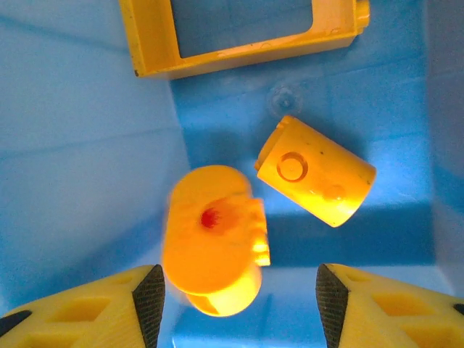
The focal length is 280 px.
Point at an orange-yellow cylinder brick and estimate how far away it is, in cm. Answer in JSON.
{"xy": [315, 179], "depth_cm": 12.0}
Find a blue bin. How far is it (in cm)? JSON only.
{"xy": [87, 159], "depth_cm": 9.9}
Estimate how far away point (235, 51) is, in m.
0.144
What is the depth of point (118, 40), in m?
0.121
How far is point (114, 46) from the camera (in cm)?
11.9
